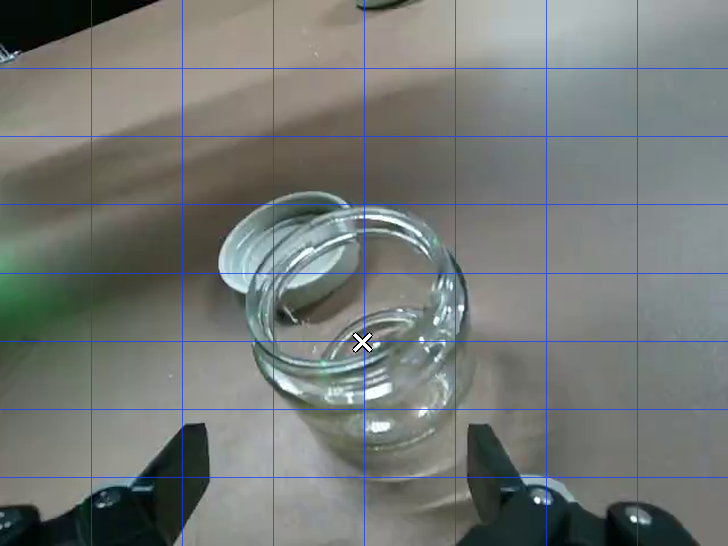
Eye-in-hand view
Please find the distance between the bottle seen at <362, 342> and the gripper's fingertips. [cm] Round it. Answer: 7 centimetres
